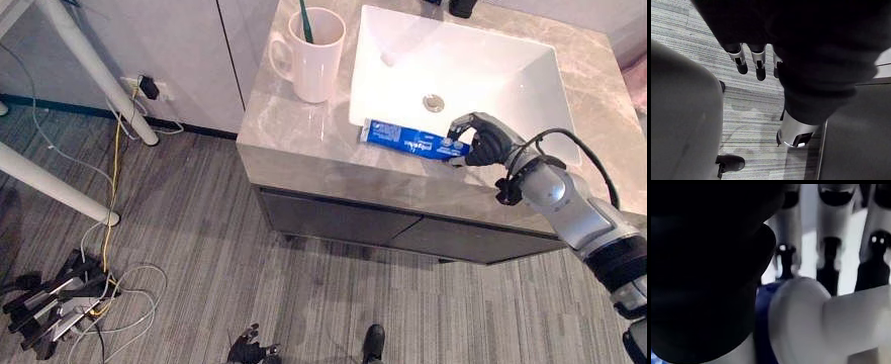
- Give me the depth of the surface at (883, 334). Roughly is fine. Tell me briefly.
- 3 inches from the camera.
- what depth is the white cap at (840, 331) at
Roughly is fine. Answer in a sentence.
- It's about 3 inches away.
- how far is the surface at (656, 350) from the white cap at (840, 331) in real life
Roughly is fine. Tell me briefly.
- Roughly 2 inches.
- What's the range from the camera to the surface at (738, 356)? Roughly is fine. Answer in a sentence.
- Its depth is about 3 inches.
